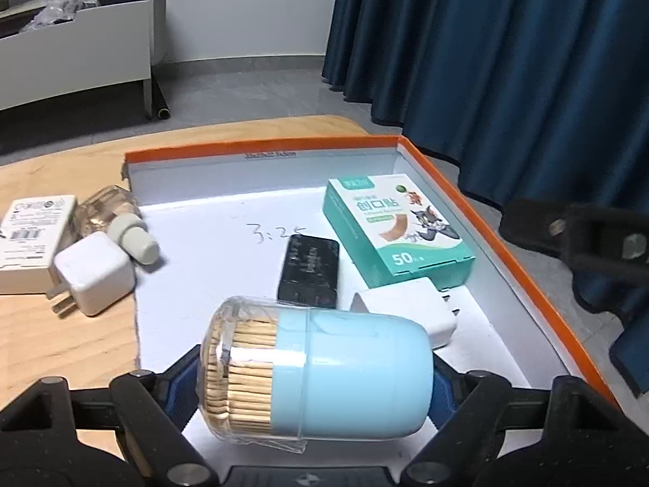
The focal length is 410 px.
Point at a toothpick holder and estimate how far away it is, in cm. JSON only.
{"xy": [318, 373], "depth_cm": 11.0}
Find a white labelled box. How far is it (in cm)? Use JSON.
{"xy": [29, 241], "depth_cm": 21.6}
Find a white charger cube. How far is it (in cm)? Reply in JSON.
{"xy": [94, 274], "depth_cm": 20.6}
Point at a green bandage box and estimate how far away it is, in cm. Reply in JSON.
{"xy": [395, 228], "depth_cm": 25.7}
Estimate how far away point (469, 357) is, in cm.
22.9
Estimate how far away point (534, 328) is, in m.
0.214
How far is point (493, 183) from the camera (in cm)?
99.8
